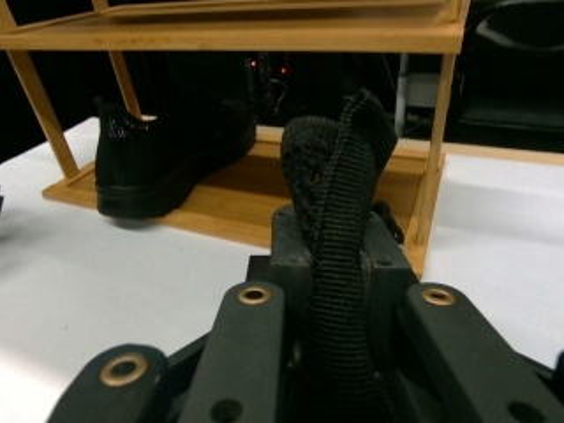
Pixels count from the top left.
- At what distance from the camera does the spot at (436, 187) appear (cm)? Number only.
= 41.9
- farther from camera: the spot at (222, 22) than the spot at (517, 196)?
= nope
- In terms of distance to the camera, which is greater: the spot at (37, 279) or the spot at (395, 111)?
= spot at (395, 111)
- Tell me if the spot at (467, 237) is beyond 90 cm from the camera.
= nope
